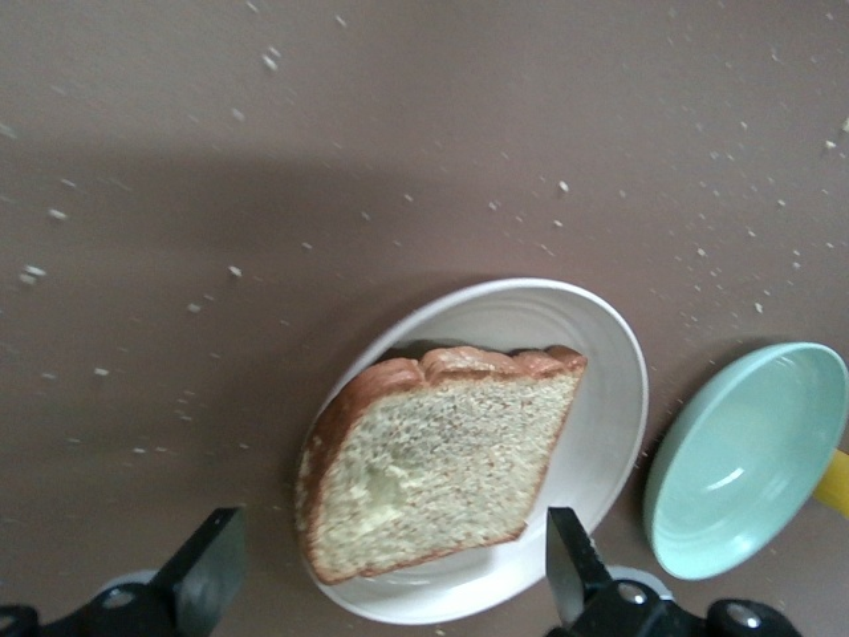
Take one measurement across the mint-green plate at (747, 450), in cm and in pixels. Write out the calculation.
Actual span ≈ 19.7 cm
Edges: (660, 564), (826, 348)
Span in the image = √((826 - 660)² + (564 - 348)²) = 272 px
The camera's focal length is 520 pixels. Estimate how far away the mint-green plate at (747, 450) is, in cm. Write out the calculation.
Depth = focal length · actual span / span in the image = 520 · 19.7 / 272 = 37.7 cm
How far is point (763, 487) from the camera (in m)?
0.43
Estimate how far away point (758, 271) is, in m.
0.34
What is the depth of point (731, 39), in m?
0.26
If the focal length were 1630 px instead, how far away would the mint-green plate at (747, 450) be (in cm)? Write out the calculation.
Depth = focal length · actual span / span in the image = 1630 · 19.7 / 272 = 118.1 cm
